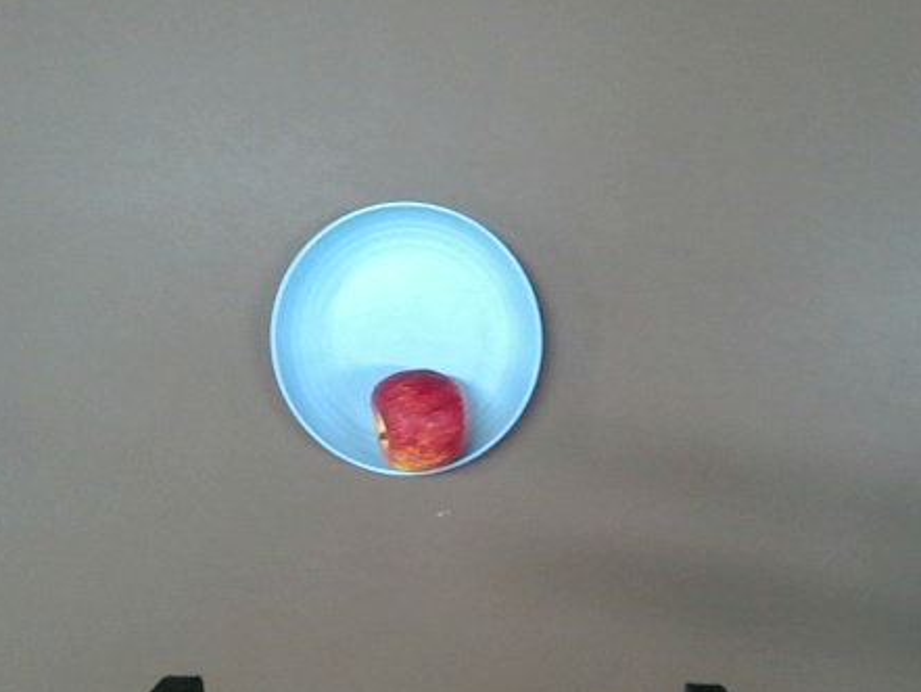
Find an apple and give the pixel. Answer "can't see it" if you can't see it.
(420,419)
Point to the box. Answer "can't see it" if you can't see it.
can't see it
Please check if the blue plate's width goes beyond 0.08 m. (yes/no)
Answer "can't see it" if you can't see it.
yes
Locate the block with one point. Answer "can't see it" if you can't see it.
can't see it
